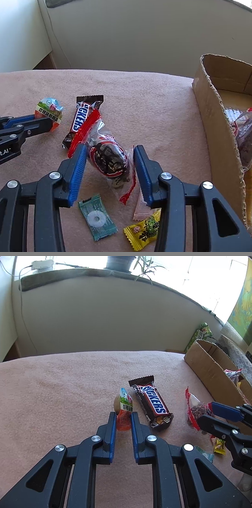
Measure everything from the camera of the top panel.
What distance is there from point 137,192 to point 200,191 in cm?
7.8

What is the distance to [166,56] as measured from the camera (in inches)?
22.85

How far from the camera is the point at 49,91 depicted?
232 millimetres

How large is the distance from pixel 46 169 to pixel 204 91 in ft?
0.71

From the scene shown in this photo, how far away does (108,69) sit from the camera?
2.249 ft

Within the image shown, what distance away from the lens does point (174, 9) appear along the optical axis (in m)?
0.40

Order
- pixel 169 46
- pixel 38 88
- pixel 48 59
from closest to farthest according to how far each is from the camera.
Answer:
1. pixel 38 88
2. pixel 169 46
3. pixel 48 59

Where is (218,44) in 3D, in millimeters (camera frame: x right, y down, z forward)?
(427, -343, 472)

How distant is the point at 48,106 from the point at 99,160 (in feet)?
0.34

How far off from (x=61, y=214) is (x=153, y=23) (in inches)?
25.10

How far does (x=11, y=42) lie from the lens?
1.185 feet

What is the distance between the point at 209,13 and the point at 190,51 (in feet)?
0.67

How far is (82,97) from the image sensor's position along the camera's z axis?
200 mm

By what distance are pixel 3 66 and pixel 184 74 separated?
0.81 metres

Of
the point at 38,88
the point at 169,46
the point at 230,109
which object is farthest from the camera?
the point at 169,46

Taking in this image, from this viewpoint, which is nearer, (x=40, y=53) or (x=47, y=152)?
(x=47, y=152)

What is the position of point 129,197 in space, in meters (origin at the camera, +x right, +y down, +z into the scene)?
(0.005, 0.072, 0.133)

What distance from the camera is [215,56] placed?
0.17m

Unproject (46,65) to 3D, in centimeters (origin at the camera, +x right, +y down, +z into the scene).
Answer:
(-44.7, -33.8, 67.3)

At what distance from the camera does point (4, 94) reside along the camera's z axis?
23.8cm

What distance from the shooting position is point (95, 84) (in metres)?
0.24

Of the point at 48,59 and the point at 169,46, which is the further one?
the point at 48,59
